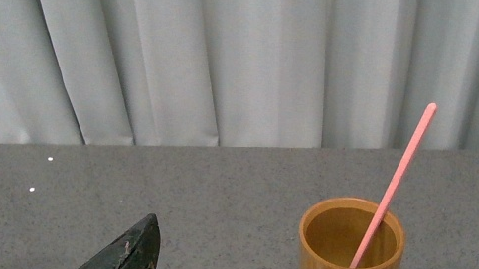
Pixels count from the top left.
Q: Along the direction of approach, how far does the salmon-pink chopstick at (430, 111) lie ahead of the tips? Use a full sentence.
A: Along where the gripper points, the separation between its tips and the salmon-pink chopstick at (430, 111) is 203mm.
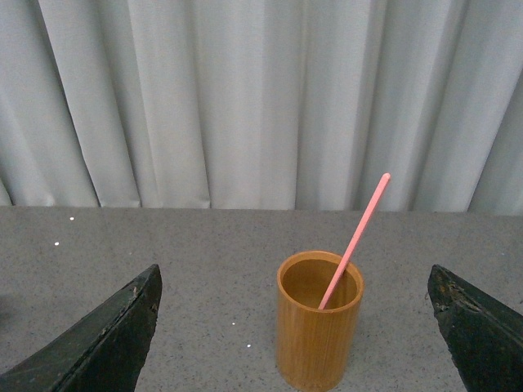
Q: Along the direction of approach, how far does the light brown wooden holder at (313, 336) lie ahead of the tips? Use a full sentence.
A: Along where the gripper points, the separation between its tips and the light brown wooden holder at (313, 336) is 118mm.
